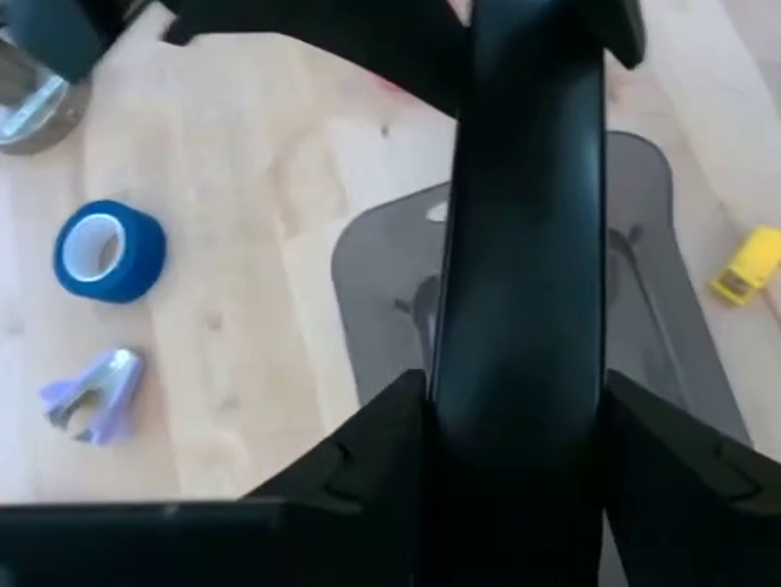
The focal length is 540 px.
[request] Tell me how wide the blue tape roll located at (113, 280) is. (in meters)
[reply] I'd say 0.065 m.
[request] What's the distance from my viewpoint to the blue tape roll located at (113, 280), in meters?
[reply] Estimated at 0.317 m.
